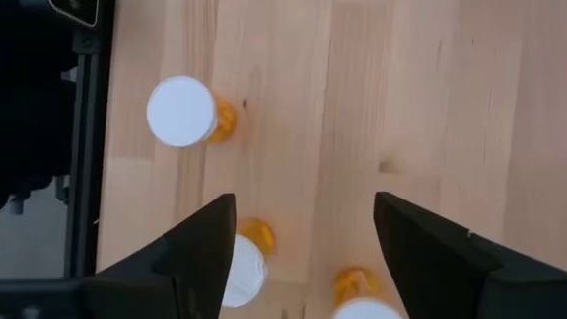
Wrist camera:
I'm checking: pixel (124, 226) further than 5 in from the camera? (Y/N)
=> Y.
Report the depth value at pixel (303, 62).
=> 9.9 in.
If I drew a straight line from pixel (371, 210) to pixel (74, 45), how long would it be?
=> 11.1 in.
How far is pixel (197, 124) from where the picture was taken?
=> 7.7 in.
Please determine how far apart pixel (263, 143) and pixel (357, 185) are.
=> 3.2 in.
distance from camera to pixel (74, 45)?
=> 10.4 in.
